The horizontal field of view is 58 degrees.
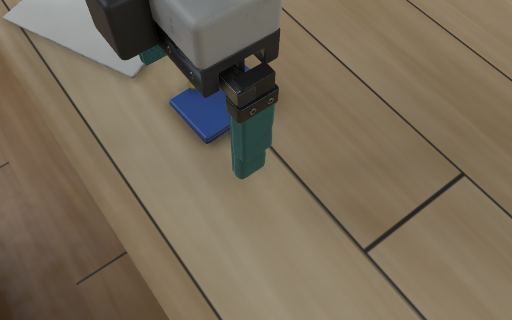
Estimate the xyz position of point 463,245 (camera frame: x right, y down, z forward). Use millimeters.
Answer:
(138, 57, 309)

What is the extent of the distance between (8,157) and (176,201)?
3.642 ft

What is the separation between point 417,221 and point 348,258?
2.22 inches

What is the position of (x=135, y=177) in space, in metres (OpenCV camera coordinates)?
(-0.086, 0.013, 0.331)

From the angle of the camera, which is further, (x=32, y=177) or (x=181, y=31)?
(x=32, y=177)

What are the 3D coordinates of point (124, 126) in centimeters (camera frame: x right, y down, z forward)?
(-10.0, -2.6, 35.3)

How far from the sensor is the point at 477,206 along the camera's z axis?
32.4cm

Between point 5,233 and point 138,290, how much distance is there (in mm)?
370

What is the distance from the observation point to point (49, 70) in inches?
14.97

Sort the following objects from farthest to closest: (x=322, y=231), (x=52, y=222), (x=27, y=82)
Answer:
(x=52, y=222), (x=27, y=82), (x=322, y=231)

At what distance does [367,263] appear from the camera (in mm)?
302

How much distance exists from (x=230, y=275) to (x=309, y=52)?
20.2cm

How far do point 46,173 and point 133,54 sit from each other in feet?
3.653

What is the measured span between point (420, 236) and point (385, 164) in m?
0.058

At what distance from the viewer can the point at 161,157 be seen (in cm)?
34.0

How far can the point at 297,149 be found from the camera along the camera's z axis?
0.345 m

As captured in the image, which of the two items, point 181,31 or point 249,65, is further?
point 249,65

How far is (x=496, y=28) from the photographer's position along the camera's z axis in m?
0.412

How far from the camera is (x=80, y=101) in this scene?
0.365 metres

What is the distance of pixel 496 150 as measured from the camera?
0.347 m

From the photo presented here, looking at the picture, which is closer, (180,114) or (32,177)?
(180,114)

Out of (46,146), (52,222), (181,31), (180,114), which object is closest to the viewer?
(181,31)

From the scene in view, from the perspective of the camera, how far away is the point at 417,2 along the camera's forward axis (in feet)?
1.404
